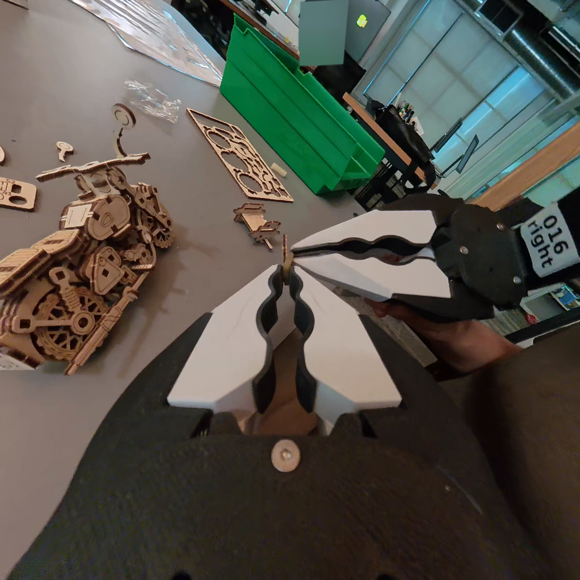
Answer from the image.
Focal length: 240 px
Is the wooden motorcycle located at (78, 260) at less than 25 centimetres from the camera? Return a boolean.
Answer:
true
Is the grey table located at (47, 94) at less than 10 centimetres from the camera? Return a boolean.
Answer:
false
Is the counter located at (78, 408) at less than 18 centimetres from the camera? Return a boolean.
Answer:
true
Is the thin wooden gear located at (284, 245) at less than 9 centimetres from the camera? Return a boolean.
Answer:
false
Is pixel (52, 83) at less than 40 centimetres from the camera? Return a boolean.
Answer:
true
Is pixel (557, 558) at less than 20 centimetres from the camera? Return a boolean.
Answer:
true
